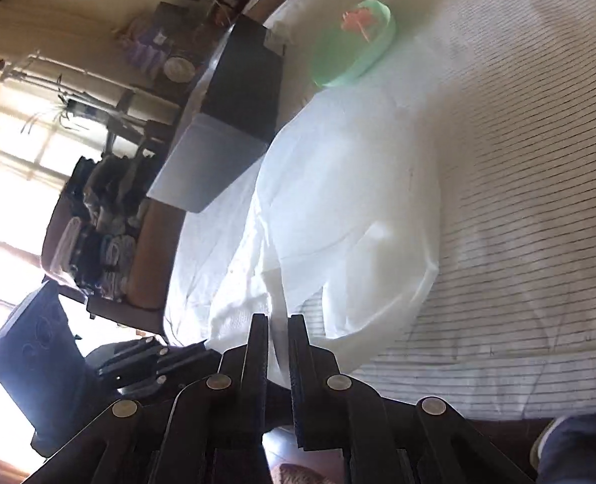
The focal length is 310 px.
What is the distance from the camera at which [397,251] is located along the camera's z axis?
194 mm

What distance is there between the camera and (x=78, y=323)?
127.2cm

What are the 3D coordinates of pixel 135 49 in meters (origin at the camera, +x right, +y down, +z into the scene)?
(-1.135, -1.388, 1.653)

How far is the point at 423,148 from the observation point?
0.208m

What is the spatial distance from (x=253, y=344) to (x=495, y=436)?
13.5cm

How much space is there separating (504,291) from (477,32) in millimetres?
211

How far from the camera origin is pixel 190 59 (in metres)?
1.695

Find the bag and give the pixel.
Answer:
[347,218]

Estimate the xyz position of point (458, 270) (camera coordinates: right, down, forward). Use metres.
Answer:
(0.094, 0.017, 0.163)

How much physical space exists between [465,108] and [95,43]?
2536 mm

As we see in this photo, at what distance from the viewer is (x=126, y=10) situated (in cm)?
153.4

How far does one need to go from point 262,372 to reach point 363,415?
0.036m

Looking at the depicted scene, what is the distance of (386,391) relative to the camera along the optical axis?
0.173 metres

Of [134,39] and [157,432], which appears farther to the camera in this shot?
[134,39]

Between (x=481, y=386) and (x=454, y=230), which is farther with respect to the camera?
(x=454, y=230)

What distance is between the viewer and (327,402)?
7.6cm

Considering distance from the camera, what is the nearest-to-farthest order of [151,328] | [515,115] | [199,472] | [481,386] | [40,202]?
[199,472]
[481,386]
[515,115]
[151,328]
[40,202]

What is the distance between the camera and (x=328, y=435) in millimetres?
66
